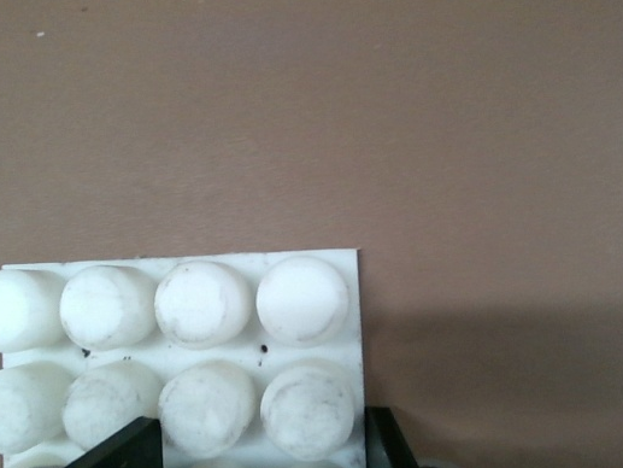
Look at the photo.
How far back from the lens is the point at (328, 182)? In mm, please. 162 millimeters
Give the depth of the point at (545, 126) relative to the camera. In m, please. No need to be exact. 0.16 meters
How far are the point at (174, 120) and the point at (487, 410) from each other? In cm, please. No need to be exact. 15 centimeters
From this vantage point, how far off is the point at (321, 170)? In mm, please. 163 millimeters
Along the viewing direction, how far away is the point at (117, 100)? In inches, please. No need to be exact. 7 inches
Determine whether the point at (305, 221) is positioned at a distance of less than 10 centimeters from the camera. no
